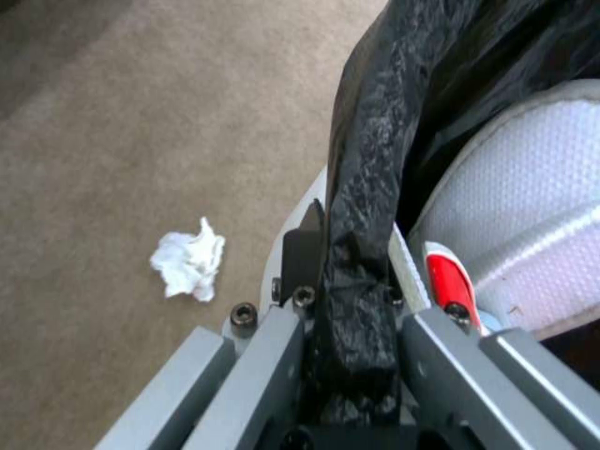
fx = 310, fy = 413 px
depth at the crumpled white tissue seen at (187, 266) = 42.9 cm
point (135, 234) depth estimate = 45.0 cm
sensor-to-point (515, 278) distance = 18.1 cm
